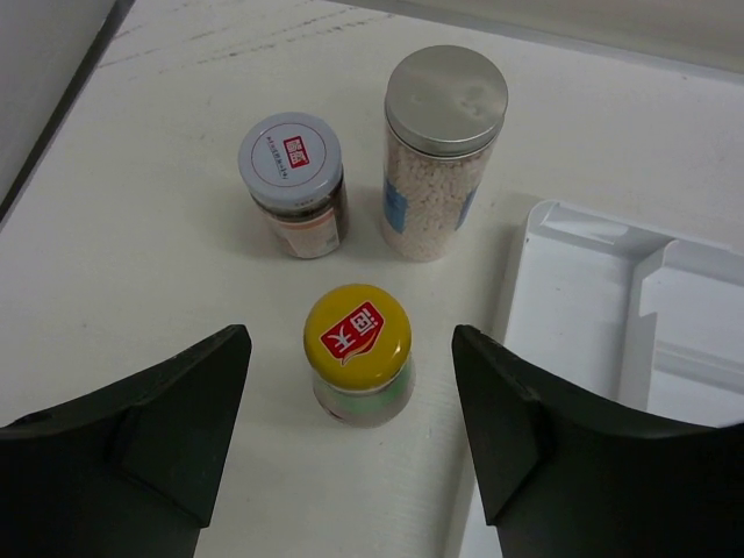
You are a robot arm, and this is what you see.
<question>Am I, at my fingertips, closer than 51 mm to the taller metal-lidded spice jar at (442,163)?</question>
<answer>no</answer>
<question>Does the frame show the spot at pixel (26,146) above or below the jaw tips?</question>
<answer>In the frame, the spot at pixel (26,146) is above the jaw tips.</answer>
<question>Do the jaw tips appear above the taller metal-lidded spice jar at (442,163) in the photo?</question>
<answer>No.</answer>
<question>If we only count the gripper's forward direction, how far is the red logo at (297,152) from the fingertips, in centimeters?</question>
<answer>Looks like 14.7 cm.</answer>
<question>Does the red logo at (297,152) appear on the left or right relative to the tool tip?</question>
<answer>Left!</answer>
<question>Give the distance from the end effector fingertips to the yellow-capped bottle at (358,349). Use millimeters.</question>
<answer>15 mm away.</answer>
